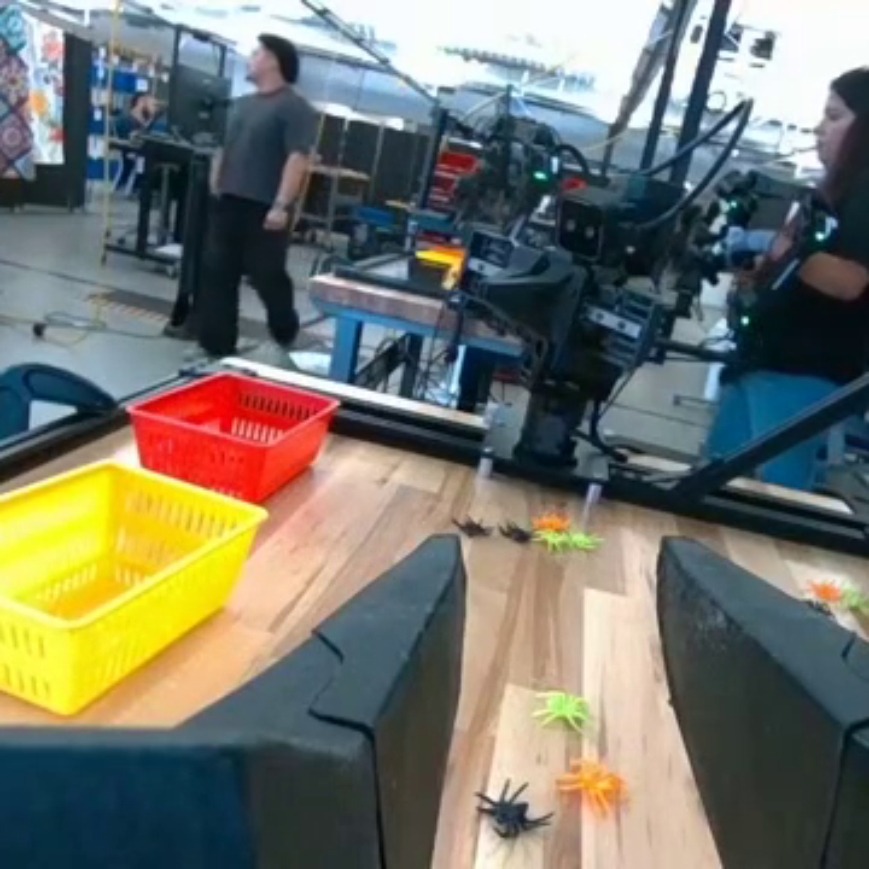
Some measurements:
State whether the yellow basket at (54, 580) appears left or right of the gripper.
left
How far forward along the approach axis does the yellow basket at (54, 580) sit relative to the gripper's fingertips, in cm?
27.9 cm
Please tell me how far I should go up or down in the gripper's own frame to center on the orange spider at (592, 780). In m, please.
down 0.226 m
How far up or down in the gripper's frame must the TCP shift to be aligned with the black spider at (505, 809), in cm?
down 21.7 cm
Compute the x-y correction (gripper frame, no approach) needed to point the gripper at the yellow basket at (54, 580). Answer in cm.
left 25.5 cm and down 16.3 cm
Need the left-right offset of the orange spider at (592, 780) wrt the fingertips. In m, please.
right 0.035 m
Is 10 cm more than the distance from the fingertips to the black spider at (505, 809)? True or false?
false
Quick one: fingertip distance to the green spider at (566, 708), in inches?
13.5 in
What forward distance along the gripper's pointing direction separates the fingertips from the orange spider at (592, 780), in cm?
20.1 cm
